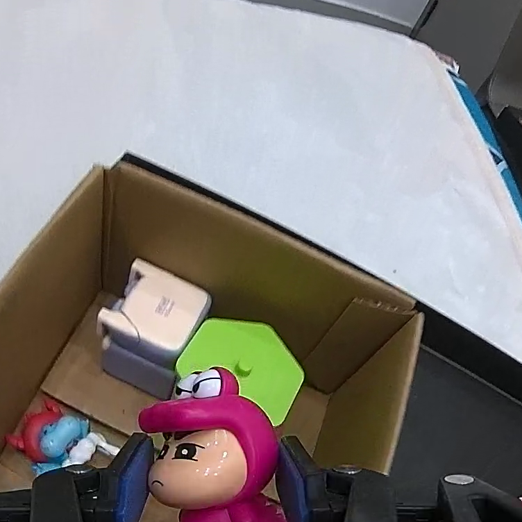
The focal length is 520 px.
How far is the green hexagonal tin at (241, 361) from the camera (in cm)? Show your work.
Real size ≈ 5.3 cm
Edges: (190, 339), (300, 387)
Apparent size = √((300 - 190)² + (387 - 339)²) = 120 px
Distance from the camera = focal length × real size / apparent size = 520 × 5.3 / 120 = 23.0 cm
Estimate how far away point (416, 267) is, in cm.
36.5
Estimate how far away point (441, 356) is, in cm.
32.4
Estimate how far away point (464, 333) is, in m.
0.30
